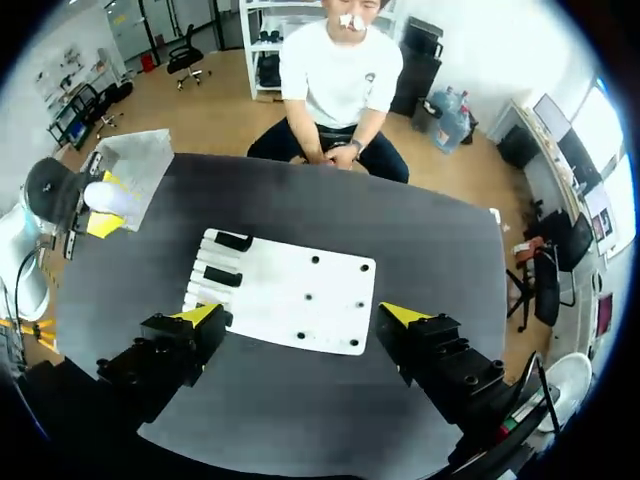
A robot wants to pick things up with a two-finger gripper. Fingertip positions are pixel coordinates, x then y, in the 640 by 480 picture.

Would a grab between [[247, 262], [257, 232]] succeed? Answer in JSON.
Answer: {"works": true}

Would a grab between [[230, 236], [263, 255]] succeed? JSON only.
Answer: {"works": false, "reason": "finger_hits_object"}

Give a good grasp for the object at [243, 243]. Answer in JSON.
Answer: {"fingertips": [[232, 256], [239, 233]]}

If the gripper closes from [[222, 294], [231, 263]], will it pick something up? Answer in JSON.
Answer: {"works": true}

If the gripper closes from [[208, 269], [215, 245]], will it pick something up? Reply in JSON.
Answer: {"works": false, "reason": "finger_hits_object"}

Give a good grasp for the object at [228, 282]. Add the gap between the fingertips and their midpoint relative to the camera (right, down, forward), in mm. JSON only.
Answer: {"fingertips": [[223, 291], [229, 266]], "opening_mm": 42, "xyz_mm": [-128, 71, 308]}

